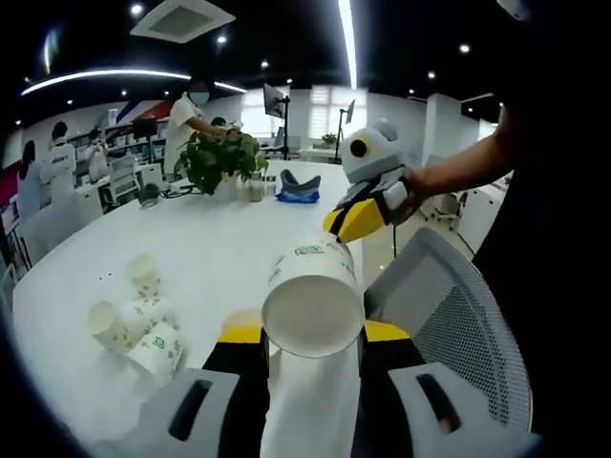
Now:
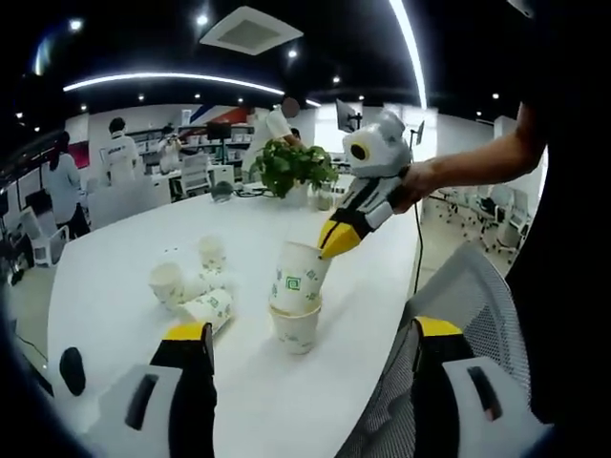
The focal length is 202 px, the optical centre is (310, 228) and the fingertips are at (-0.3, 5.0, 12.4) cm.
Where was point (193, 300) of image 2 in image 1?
[139, 343]
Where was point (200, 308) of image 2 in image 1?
[147, 354]
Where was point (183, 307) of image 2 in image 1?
[129, 356]
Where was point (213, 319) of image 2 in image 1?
[165, 363]
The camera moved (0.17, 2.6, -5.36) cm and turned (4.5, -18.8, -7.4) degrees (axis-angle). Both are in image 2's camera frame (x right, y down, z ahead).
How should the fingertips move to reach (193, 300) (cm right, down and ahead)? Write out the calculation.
Same point in image 1: (139, 343)
Lens distortion: too large to triangulate
Depth by eye ~ 26.0 cm
Right of the camera ~ -18.1 cm
Down from the camera ~ 11.2 cm
Offset = (right, down, depth) - fingertips = (-18.1, 11.2, 26.0) - (-0.3, 5.0, 12.4) = (-17.8, 6.2, 13.6) cm
Between the fingers? no
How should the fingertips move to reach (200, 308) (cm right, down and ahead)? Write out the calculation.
Same point in image 1: (147, 354)
Lens distortion: too large to triangulate
Depth by eye ~ 24.9 cm
Right of the camera ~ -16.1 cm
Down from the camera ~ 11.9 cm
Offset = (right, down, depth) - fingertips = (-16.1, 11.9, 24.9) - (-0.3, 5.0, 12.4) = (-15.8, 6.9, 12.5) cm
Between the fingers? no
